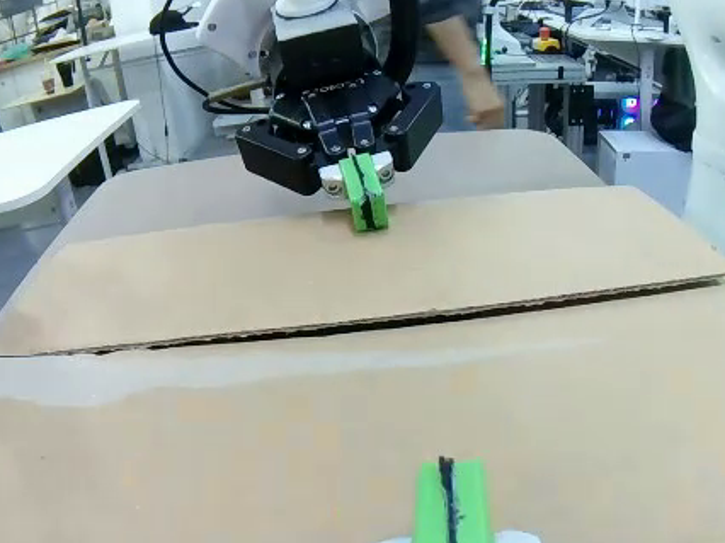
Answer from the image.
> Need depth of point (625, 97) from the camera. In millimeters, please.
Approximately 2462 millimeters.
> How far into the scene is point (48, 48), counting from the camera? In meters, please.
Looks like 3.622 meters.
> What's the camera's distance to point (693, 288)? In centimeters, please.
I'd say 24.2 centimeters.
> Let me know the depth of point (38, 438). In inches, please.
Roughly 7.6 inches from the viewpoint.
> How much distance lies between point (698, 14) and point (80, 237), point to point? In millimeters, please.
I'd say 734 millimeters.
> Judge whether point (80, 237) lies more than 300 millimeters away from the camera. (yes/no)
yes
